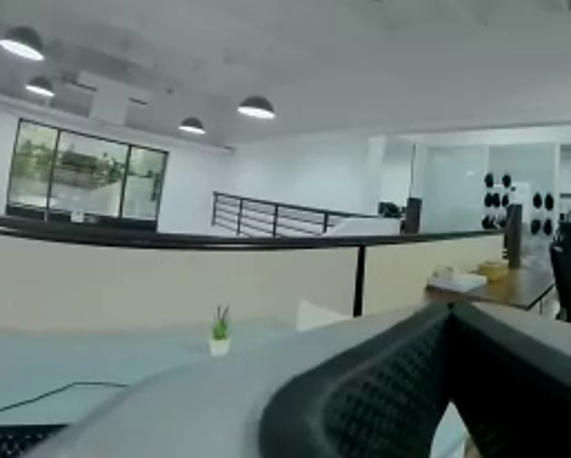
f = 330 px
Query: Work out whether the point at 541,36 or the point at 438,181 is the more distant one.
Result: The point at 438,181
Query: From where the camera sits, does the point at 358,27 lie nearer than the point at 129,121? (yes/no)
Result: Yes
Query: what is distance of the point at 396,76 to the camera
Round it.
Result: 4.1 meters
